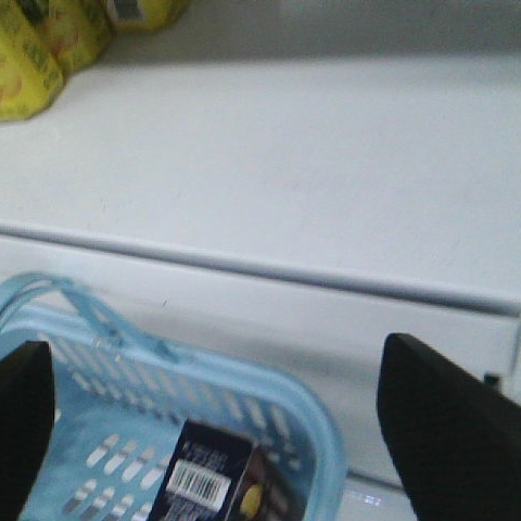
- Up or down in my own frame, to aim at the basket?
- down
- What's the forward offset of the yellow label at pixel (4, 75) from the fingertips along the tool axis in cm?
- 27.2cm
- left or right of the gripper, the yellow label at pixel (4, 75)?
- left
- With 50cm more along my pointing direction, would I still be short of the basket? True or false?
- false
- Horizontal alignment with the basket requires moving which way, left or right?
- left
- For the gripper to line up with the yellow label at pixel (4, 75), what vertical move in the end effector's frame is needed in cm?
- up: 4.8cm
